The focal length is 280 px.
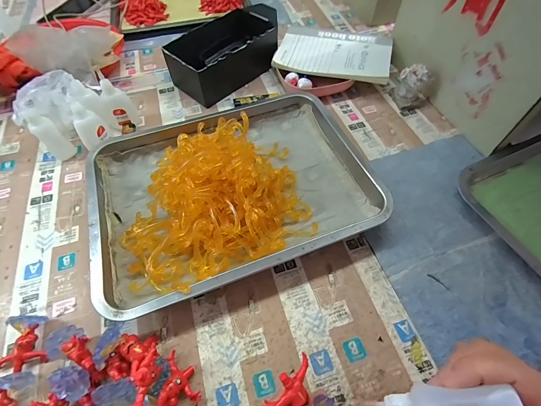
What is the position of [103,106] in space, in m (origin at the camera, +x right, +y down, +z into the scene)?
(-0.251, -0.145, 0.427)

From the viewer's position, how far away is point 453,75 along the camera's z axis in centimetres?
42.3

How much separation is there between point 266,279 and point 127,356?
15.2cm

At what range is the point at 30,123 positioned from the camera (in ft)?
1.239

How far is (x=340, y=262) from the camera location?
34.1 cm

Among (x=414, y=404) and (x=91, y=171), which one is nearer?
(x=414, y=404)

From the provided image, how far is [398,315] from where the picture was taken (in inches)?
12.11

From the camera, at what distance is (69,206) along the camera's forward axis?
1.250 ft

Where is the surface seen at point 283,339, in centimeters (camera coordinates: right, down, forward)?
(1.4, 14.1, 29.4)

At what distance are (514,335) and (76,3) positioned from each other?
95.5 centimetres

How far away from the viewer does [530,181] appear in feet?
1.275

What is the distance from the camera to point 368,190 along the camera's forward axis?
0.367 meters

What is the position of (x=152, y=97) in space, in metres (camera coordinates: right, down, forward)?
(-0.208, -0.187, 0.503)

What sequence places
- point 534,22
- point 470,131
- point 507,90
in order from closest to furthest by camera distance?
point 534,22
point 507,90
point 470,131

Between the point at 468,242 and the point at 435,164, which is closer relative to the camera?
the point at 468,242

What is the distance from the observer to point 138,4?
2.057ft

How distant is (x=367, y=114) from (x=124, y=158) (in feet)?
1.269

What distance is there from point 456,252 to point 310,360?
0.216m

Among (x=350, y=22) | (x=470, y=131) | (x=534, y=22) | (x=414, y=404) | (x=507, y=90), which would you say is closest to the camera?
(x=414, y=404)

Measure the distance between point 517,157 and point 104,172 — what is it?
567 millimetres

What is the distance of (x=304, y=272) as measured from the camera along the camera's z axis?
333 mm

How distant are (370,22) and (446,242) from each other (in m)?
0.498

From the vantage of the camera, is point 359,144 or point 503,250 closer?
point 503,250
